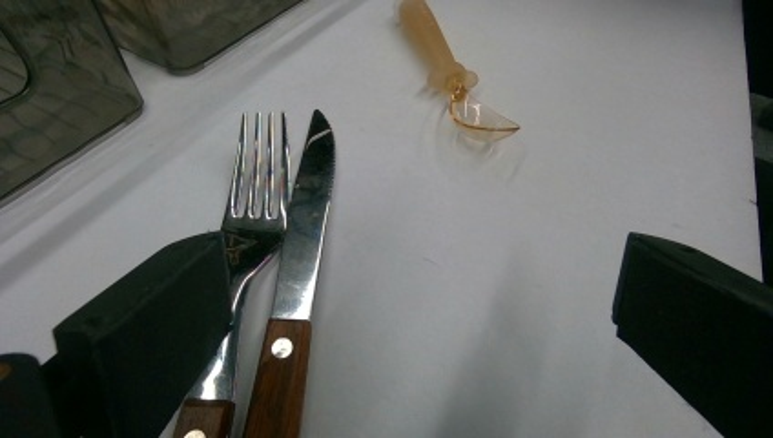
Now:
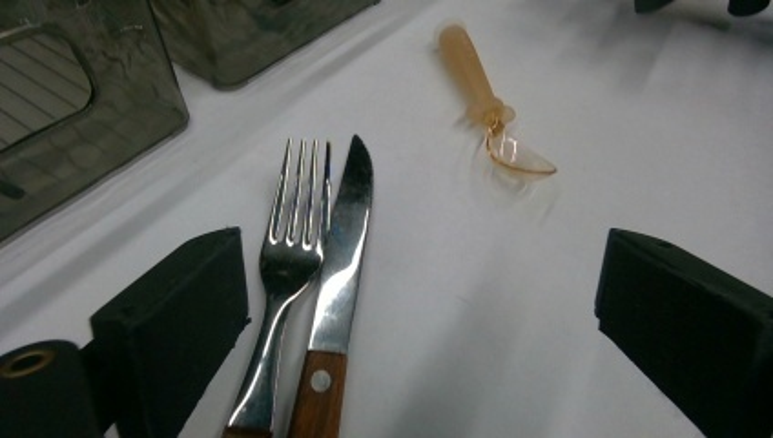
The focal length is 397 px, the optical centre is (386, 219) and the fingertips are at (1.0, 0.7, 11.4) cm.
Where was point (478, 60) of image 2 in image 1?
[438, 28]
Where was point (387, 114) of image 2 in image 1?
[348, 87]
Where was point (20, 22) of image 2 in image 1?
out of view
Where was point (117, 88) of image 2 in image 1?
[58, 73]
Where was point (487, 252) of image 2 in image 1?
[455, 214]
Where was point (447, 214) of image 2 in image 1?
[412, 180]
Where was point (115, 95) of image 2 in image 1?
[57, 81]
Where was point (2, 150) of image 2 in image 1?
out of view
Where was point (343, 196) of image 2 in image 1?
[305, 168]
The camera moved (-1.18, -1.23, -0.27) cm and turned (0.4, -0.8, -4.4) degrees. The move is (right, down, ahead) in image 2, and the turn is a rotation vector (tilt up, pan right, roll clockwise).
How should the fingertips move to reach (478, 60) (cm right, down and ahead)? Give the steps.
Same point in image 1: (438, 28)
Lens distortion: small
Corrected for the turn = (438, 28) rotated by (-0.4, 0.8, 4.4) degrees = (458, 36)
Disparity in y = 36 - 60 = -24 px
Pixels from centre = 36 - 219 = -183 px
Depth = (focal length · move down - pixels from centre · move ahead) / disparity = (397 · (-1.23) - (-183) · (-0.27)) / (-24) = (-488.31 - 49.41) / (-24) = -537.72 / (-24) = 22.4 cm
Right of the camera = (x - centre x) · depth / focal length = (478 - 386) · 22.4 / 397 = 5.2 cm
Down from the camera = (y - centre y) · depth / focal length = (60 - 219) · 22.4 / 397 = -9.0 cm
Offset = (right, down, depth) - fingertips = (5.2, -9.0, 22.4) - (1.0, 0.7, 11.4) = (4.2, -9.7, 11.0) cm
Between the fingers? no
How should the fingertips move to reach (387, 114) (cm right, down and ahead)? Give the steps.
Same point in image 1: (348, 87)
Lens distortion: small
Corrected for the turn = (348, 87) rotated by (-0.4, 0.8, 4.4) degrees = (364, 88)
Disparity in y = 88 - 114 = -26 px
Pixels from centre = 88 - 219 = -131 px
Depth = (focal length · move down - pixels from centre · move ahead) / disparity = (397 · (-1.23) - (-131) · (-0.27)) / (-26) = (-488.31 - 35.37) / (-26) = -523.68 / (-26) = 20.1 cm
Right of the camera = (x - centre x) · depth / focal length = (387 - 386) · 20.1 / 397 = 0.1 cm
Down from the camera = (y - centre y) · depth / focal length = (114 - 219) · 20.1 / 397 = -5.3 cm
Offset = (right, down, depth) - fingertips = (0.1, -5.3, 20.1) - (1.0, 0.7, 11.4) = (-0.9, -6.0, 8.7) cm
Between the fingers? no
